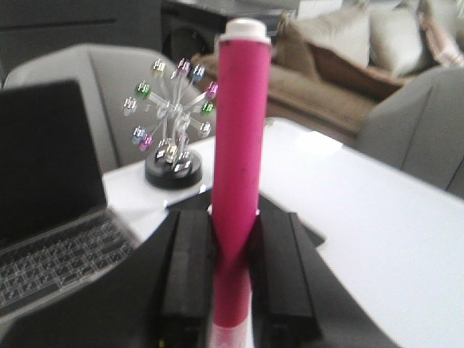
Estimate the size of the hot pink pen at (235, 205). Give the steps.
Physical span ≈ 9.5 cm
Opposite edges: (229, 327), (246, 18)
Apparent span = √((246 - 229)² + (327 - 18)²) = 309 px
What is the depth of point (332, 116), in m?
1.254
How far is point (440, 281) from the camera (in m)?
0.491
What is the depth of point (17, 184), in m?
0.465
